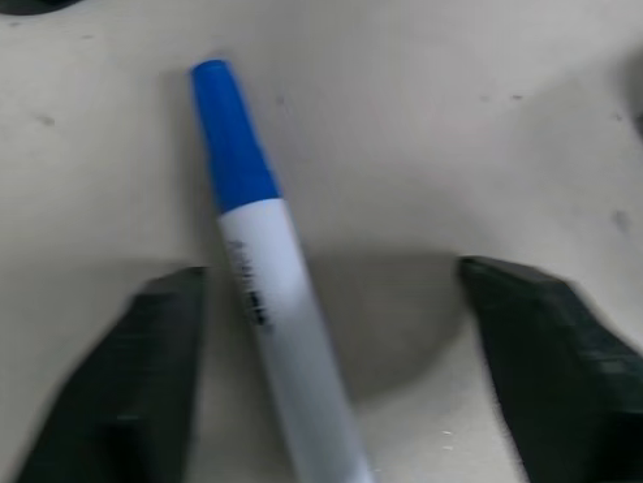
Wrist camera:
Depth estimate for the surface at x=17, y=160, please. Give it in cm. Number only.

11.7

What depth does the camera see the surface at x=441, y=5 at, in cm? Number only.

12.2

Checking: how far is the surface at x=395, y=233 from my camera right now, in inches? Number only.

4.6

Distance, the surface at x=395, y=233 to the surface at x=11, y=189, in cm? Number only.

9.1

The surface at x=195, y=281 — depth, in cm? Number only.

9.6

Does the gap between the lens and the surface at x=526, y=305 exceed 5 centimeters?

yes

